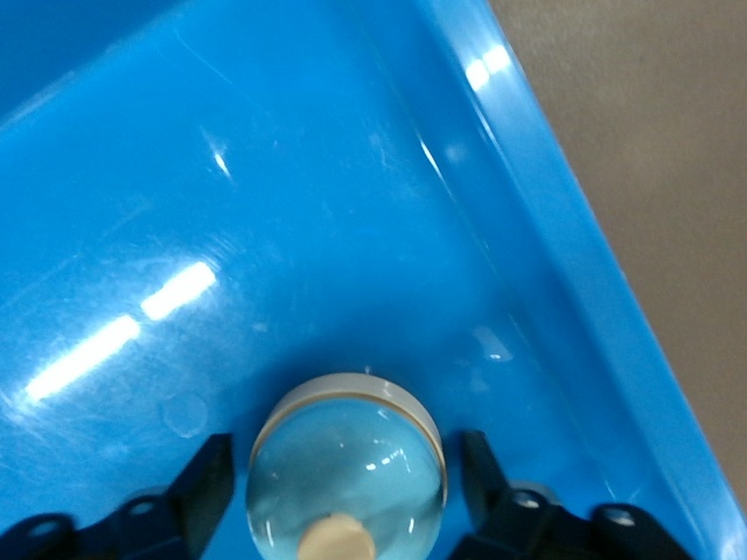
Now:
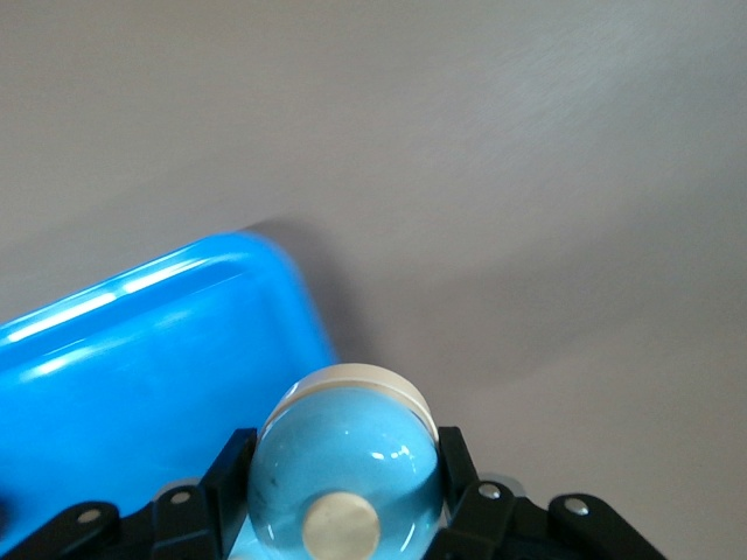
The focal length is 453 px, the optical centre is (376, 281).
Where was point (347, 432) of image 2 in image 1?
moved
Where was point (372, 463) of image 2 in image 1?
moved
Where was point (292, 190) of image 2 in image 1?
out of view
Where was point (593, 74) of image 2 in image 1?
out of view
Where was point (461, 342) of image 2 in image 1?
[724, 22]
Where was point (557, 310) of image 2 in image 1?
out of view
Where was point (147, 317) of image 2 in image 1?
[111, 64]
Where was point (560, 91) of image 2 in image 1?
out of view
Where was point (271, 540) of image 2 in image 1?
moved
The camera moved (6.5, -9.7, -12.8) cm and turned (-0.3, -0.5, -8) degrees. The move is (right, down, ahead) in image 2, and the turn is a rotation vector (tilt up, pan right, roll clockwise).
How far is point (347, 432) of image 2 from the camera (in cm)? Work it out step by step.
Match in image 1: it moved, so can't triangulate
Depth by eye ≈ 12.3 cm
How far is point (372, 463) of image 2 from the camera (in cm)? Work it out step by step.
Match in image 1: it moved, so can't triangulate
Depth by eye ≈ 12.0 cm
